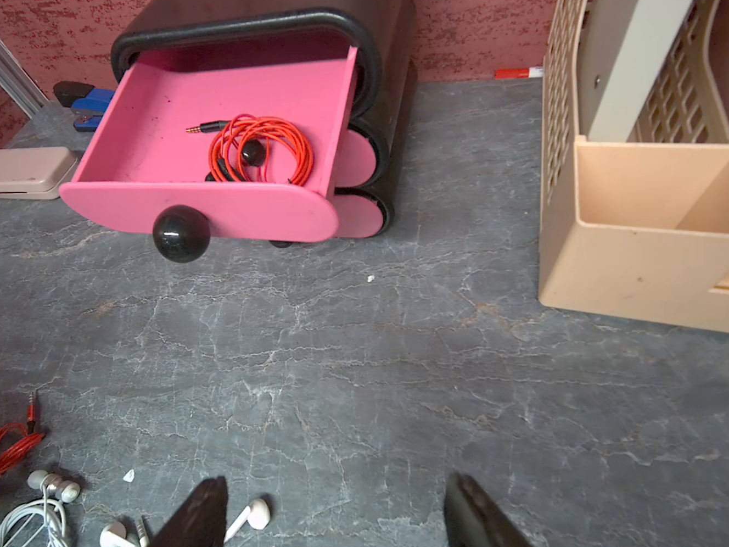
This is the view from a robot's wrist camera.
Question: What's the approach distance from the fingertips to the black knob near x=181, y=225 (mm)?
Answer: roughly 130 mm

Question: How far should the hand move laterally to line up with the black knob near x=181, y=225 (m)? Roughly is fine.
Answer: left: 0.08 m

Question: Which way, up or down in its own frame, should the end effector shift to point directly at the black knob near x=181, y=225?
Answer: up

